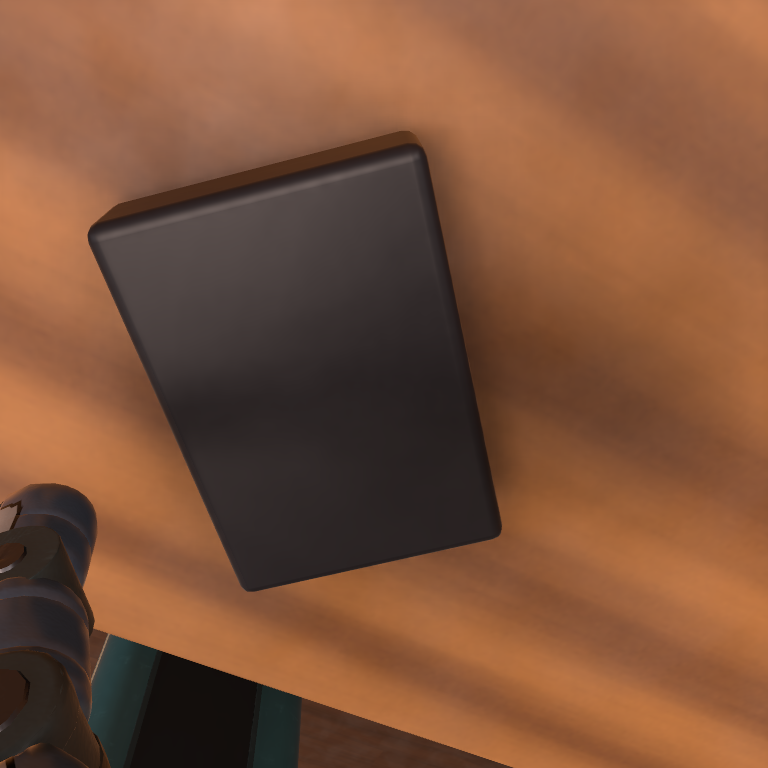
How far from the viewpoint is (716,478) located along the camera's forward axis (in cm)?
18.7

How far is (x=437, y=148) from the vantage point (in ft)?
0.475

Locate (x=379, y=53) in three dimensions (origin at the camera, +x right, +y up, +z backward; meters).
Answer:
(-0.001, 0.063, -0.136)

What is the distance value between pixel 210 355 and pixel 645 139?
0.098 metres

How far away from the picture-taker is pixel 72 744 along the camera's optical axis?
0.251 ft

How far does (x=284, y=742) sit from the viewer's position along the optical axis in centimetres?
73.7

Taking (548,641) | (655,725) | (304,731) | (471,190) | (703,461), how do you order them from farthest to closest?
1. (304,731)
2. (655,725)
3. (548,641)
4. (703,461)
5. (471,190)

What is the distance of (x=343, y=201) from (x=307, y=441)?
51 mm

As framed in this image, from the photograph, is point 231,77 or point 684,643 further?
point 684,643

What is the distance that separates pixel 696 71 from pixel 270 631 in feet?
0.567

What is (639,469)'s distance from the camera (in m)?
0.184

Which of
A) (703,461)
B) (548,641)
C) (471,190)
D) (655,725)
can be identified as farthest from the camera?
(655,725)

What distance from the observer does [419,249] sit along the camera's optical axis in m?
0.134

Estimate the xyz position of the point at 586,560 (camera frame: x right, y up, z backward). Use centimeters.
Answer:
(5.6, -4.8, -19.7)

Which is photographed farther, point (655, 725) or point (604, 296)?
point (655, 725)

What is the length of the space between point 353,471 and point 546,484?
0.057 meters

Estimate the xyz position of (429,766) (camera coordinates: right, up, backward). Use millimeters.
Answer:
(105, -883, -1662)

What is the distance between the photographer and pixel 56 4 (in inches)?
5.11

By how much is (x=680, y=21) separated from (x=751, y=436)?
10.0 centimetres

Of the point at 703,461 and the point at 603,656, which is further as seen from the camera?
the point at 603,656

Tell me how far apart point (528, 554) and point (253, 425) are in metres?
0.089

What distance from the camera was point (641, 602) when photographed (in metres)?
0.206

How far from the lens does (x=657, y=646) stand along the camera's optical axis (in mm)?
214
